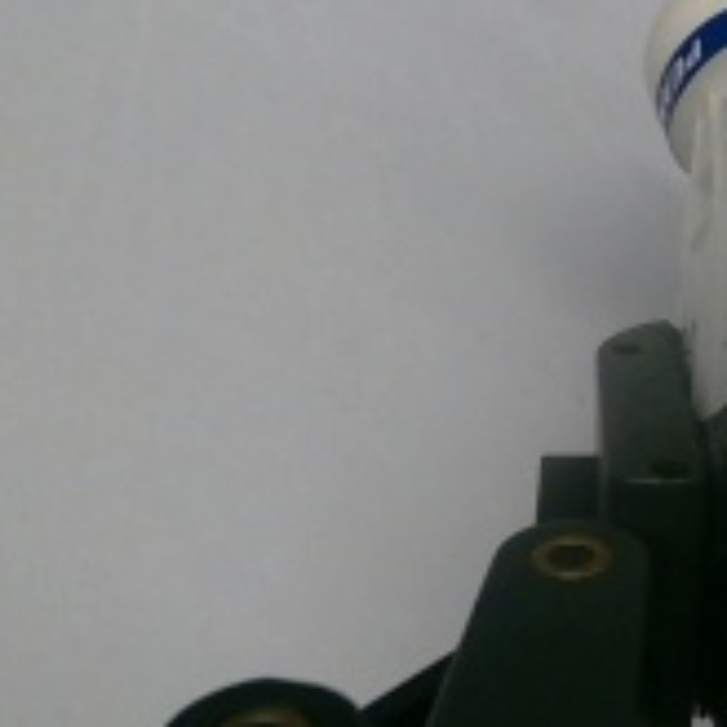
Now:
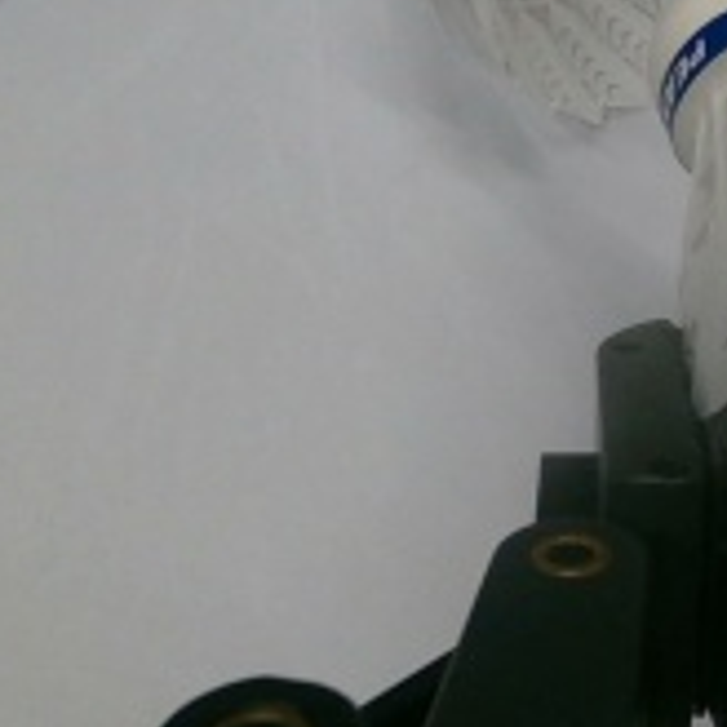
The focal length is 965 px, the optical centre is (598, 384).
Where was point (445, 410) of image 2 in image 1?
[432, 159]
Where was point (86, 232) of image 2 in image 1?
[30, 31]
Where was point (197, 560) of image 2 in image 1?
[178, 327]
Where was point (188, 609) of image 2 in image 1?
[172, 374]
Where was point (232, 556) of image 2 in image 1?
[216, 318]
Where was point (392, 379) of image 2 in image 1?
[373, 136]
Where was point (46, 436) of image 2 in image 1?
[2, 227]
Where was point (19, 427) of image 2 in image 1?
out of view
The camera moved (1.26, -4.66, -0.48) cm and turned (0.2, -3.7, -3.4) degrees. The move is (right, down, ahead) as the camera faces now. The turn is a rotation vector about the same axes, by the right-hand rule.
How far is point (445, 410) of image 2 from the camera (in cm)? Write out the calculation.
Same point in image 1: (432, 159)
Lens distortion: small
Without the rotation = (432, 159) rotated by (-0.2, 3.7, 3.4) degrees = (509, 157)
Parallax in y = 157 − 410 = -253 px
Pixels from centre = 157 − 384 = -227 px
Depth = (focal length × move down − pixels from centre × move ahead) / parallax = (965 × (-4.66) − (-227) × (-0.48)) / (-253) = (-4496.9 − 108.96) / (-253) = -4605.86 / (-253) = 18.2 cm
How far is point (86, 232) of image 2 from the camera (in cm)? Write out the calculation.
Same point in image 1: (30, 31)
Lens distortion: small
Without the rotation = (30, 31) rotated by (-0.2, 3.7, 3.4) degrees = (132, 17)
Parallax in y = 17 − 232 = -215 px
Pixels from centre = 17 − 384 = -367 px
Depth = (focal length × move down − pixels from centre × move ahead) / parallax = (965 × (-4.66) − (-367) × (-0.48)) / (-215) = (-4496.9 − 176.16) / (-215) = -4673.06 / (-215) = 21.7 cm
